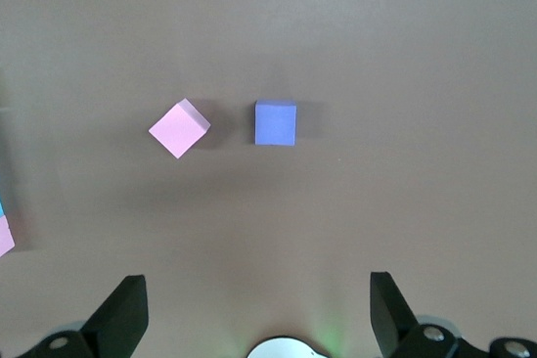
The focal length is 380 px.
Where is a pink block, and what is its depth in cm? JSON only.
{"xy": [182, 126], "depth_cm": 55.4}
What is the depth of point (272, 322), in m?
0.71
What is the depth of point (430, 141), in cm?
63.4
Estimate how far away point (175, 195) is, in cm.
64.5
